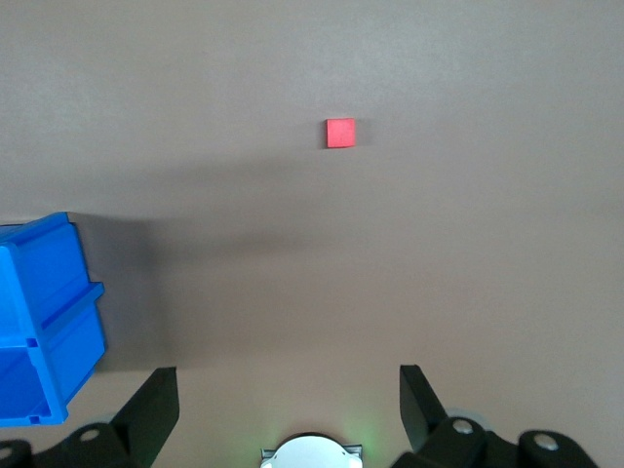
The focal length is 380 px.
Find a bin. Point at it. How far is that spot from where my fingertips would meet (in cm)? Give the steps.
Where the fingertips would meet: pixel (289, 373), depth ≈ 16.4 cm
Bin: pixel (44, 323), depth ≈ 47.1 cm
Forward = object depth − fingertip depth = 47.1 − 16.4 = 30.7 cm
Right of the fingertips ≈ -32.9 cm
Down from the fingertips ≈ 5.1 cm
Distance = √(forward² + right² + down²) = √(30.7² + (-32.9)² + 5.1²) = 45.3 cm
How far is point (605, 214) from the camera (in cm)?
55.3
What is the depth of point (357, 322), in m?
0.611
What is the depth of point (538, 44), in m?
0.481
